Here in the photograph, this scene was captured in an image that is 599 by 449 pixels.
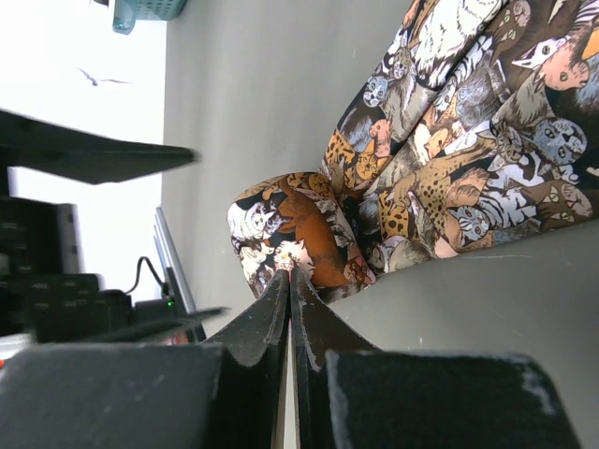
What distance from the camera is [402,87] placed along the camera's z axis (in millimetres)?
139

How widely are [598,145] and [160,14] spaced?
52.9cm

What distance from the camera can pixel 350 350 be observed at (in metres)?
0.075

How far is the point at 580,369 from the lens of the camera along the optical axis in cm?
9.6

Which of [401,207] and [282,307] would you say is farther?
[401,207]

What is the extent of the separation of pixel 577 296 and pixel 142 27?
739 millimetres

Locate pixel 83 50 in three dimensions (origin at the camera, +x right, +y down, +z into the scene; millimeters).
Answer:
(-368, -301, 618)

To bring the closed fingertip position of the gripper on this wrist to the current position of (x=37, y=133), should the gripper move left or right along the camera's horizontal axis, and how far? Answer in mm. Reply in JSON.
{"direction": "left", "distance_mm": 124}

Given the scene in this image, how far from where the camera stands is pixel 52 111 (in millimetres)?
644

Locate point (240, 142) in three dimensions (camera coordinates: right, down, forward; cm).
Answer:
(-5.2, -7.5, 32.3)

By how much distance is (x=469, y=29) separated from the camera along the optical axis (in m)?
0.111

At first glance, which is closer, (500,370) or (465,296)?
(500,370)

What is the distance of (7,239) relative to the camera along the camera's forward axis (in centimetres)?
18.9

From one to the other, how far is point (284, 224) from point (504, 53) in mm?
91

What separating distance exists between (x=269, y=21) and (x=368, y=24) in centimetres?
12.2

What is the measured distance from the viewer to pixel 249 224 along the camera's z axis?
0.500ft

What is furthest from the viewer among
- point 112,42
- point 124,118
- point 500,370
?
point 124,118

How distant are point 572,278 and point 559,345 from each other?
0.020m

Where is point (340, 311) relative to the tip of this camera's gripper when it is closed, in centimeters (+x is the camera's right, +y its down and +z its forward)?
(2.6, 2.5, 4.8)

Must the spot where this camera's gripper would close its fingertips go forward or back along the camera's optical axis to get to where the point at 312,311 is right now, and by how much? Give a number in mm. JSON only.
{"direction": "back", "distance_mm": 50}

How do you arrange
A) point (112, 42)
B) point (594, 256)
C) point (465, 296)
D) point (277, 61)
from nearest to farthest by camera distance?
point (594, 256), point (465, 296), point (277, 61), point (112, 42)

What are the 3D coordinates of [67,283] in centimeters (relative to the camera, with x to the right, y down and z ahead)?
(-13.1, 3.2, 20.5)

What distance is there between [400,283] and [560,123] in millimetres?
87

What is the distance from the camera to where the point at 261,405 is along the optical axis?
51 mm

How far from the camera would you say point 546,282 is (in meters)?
0.103

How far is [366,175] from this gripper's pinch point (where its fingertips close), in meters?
0.056

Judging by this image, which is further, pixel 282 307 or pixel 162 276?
pixel 162 276
